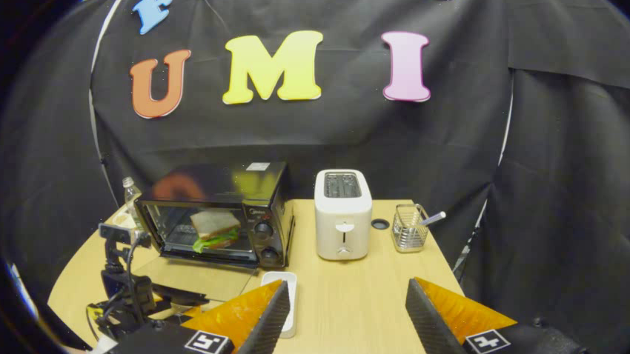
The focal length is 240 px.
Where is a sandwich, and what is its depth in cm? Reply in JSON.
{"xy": [215, 224], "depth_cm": 54.1}
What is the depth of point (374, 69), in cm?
71.6
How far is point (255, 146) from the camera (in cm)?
82.7
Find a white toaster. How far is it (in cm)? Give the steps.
Position in the image: (344, 196)
Edges: (316, 214), (371, 214)
Apparent span = 371 - 316 = 55 px
True span: about 11.8 cm
Distance from the camera = focal length * true span / apparent span = 240 * 11.8 / 55 = 51.5 cm
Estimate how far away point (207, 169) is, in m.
0.576
